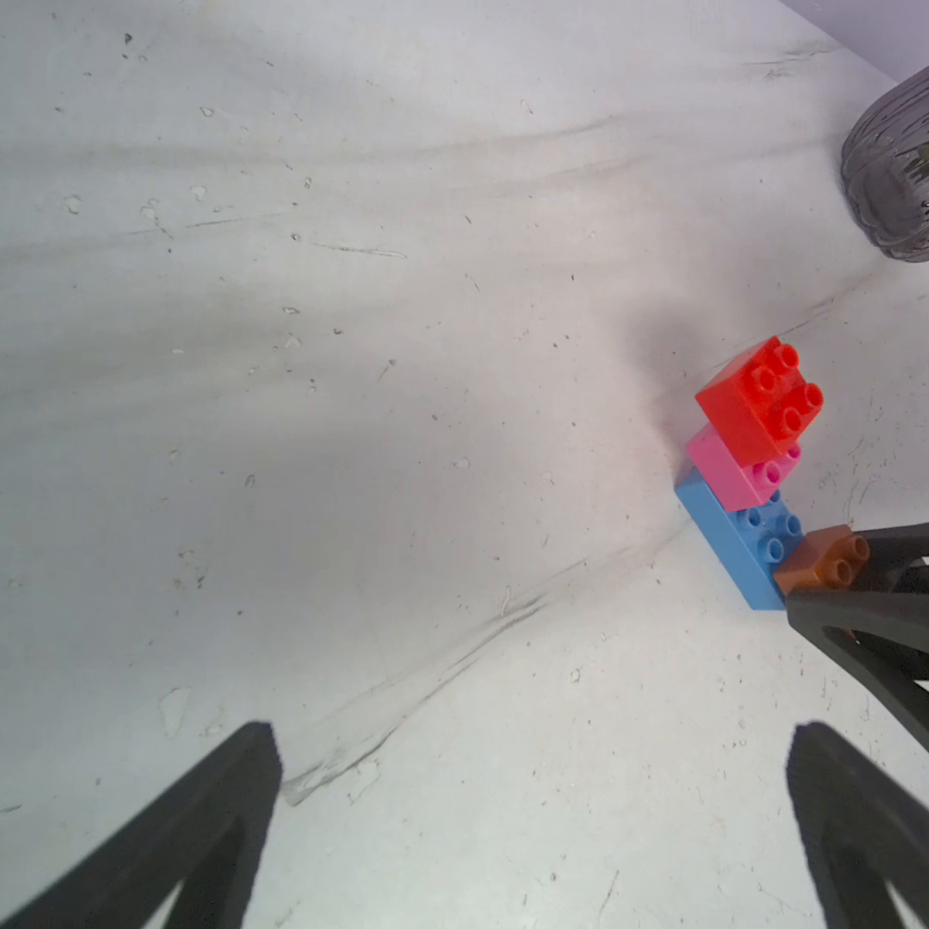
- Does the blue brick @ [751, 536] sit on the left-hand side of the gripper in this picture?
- Nope.
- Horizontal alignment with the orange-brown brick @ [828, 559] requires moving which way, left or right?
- Right.
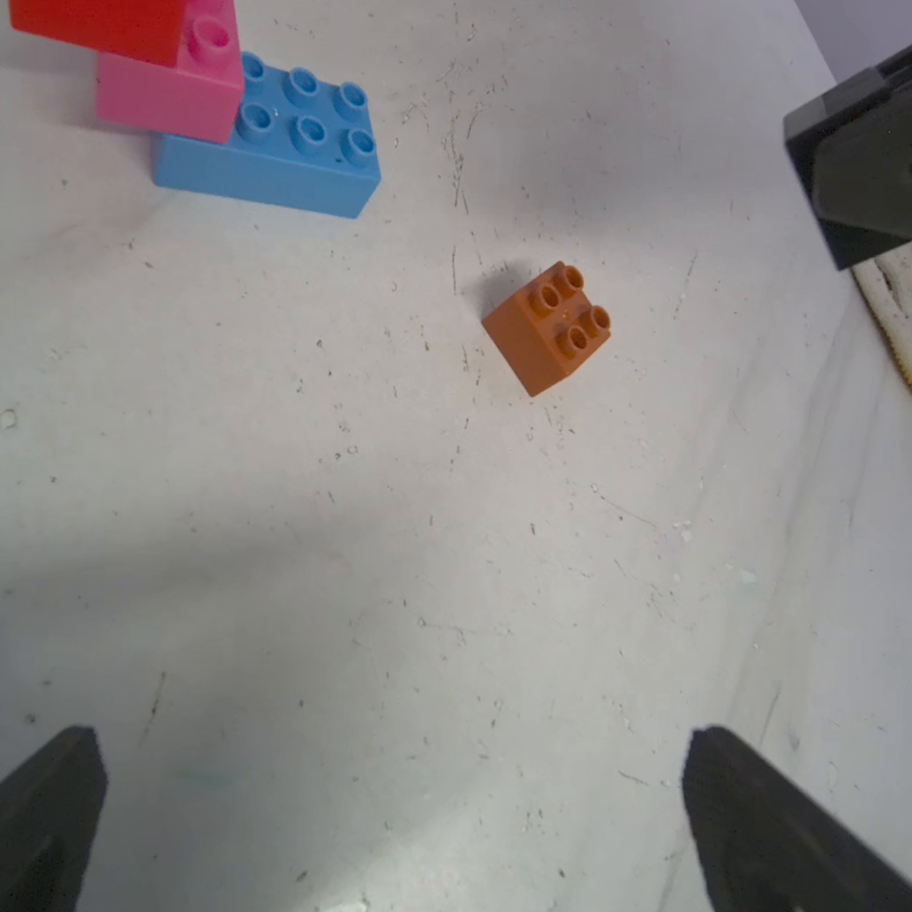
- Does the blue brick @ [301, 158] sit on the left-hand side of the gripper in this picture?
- Yep.
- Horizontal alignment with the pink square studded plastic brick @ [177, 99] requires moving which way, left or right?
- Left.
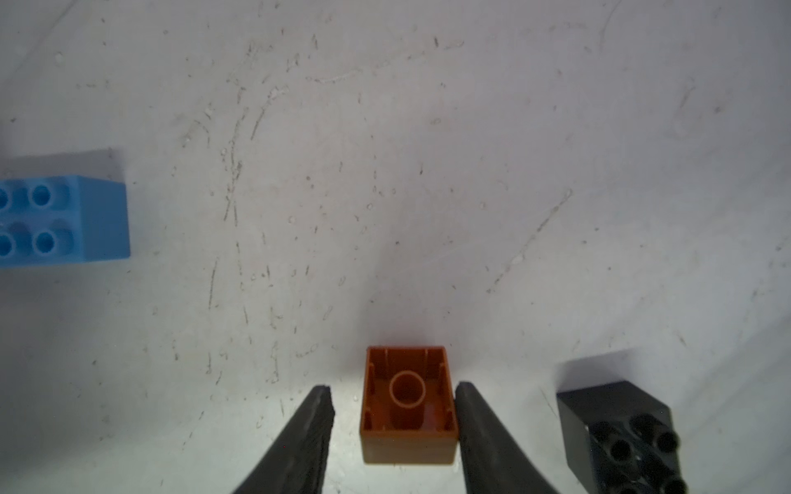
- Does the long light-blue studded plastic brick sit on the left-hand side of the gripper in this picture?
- Yep.
